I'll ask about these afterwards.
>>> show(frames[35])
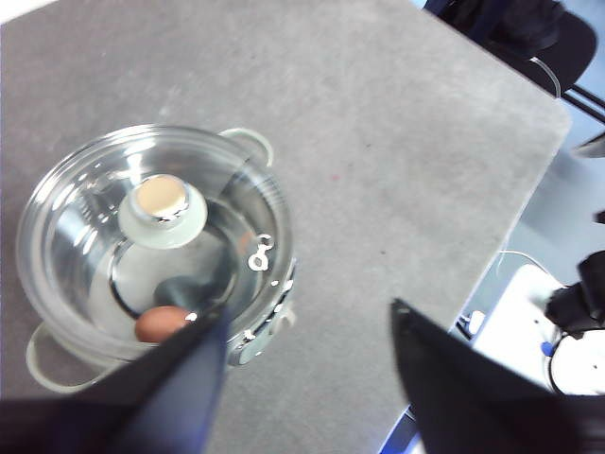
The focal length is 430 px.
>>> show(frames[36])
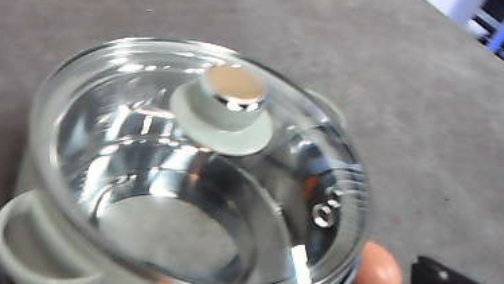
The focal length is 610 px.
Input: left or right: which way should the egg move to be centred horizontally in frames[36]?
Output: left
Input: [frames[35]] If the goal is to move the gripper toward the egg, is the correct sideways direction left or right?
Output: left
